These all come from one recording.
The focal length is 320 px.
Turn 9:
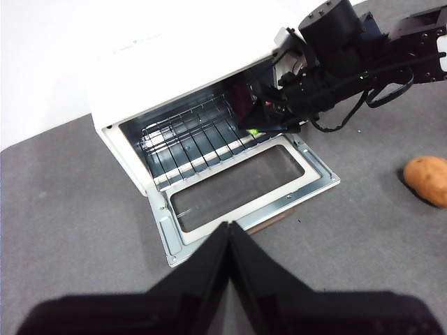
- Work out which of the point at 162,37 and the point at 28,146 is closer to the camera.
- The point at 162,37
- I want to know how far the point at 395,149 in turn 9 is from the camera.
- 0.563 metres
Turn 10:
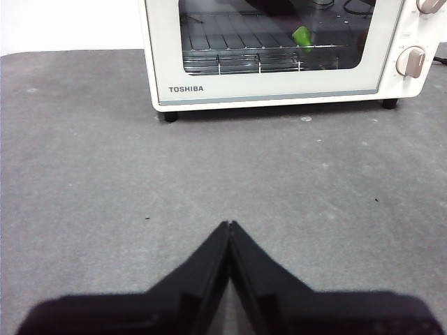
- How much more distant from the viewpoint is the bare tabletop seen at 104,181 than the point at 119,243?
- 0.064 metres
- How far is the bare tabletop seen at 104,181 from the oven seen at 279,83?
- 0.240 metres
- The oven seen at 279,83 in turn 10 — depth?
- 0.403 metres
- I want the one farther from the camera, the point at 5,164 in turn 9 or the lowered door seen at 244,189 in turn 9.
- The point at 5,164 in turn 9
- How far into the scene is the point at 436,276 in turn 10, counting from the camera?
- 0.242 metres
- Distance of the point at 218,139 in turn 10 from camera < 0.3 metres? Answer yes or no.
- No
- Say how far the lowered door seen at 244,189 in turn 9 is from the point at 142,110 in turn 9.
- 0.234 metres
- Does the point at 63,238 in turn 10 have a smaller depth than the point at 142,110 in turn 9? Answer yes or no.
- Yes
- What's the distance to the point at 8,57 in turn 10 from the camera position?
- 0.642 metres
